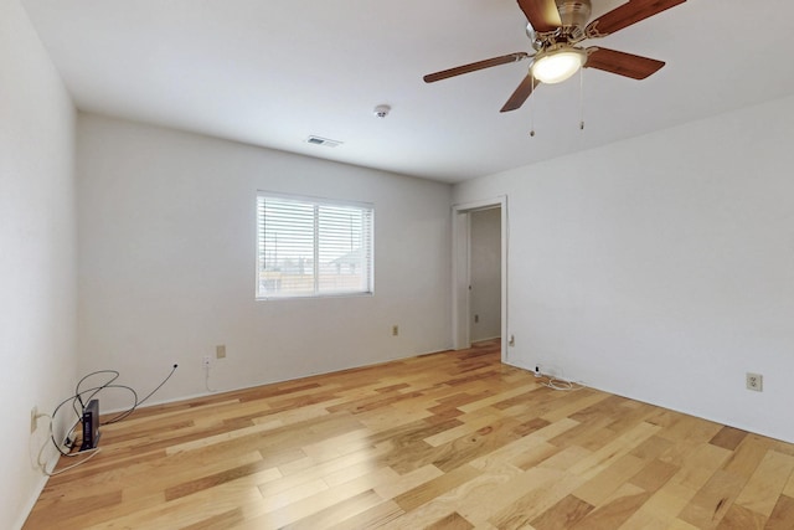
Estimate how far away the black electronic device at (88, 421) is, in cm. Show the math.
Opposite edges: (91, 399), (89, 450)
Real size ≈ 30.5 cm
Apparent size = √((91 − 89)² + (450 − 399)²) = 51 px
Focal length ≈ 350 px
Distance from the camera = focal length × real size ÷ apparent size = 350 × 30.5 ÷ 51 = 209.3 cm
